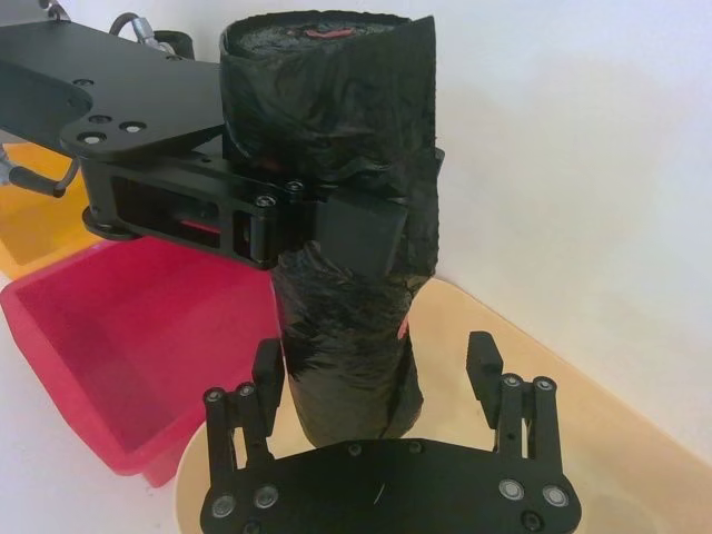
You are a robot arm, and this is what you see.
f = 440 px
Input: Locate the roll and estimate the distance from the camera (centimetres). It may not be in the frame, in which case answer "missing".
Output: (344,335), 13.2 cm
Input: The point at (30,115) and the point at (688,367): which is further from the camera?
Output: The point at (688,367)
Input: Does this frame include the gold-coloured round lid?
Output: No
